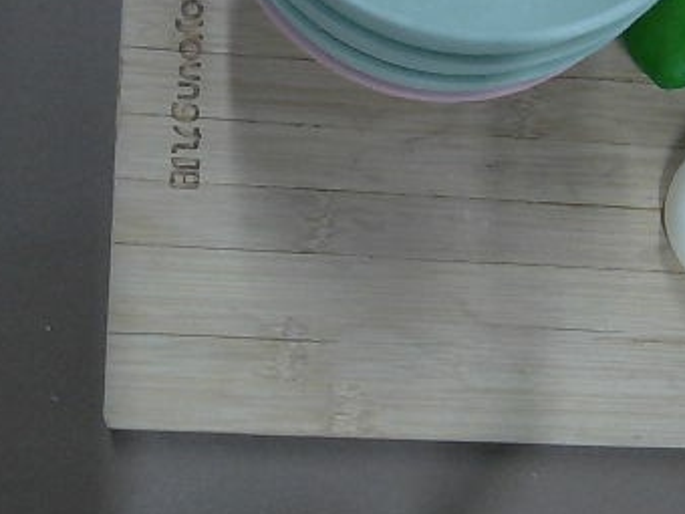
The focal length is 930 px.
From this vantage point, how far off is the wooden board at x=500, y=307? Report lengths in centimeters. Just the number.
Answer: 33.0
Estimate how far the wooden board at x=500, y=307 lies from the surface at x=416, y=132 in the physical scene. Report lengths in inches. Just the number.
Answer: 2.7
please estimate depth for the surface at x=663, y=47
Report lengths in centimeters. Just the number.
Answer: 29.7
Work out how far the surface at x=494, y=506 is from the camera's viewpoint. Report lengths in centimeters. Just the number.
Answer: 34.6
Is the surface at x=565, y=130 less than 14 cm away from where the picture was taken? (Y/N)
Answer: N
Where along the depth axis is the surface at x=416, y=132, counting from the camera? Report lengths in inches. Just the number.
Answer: 12.8
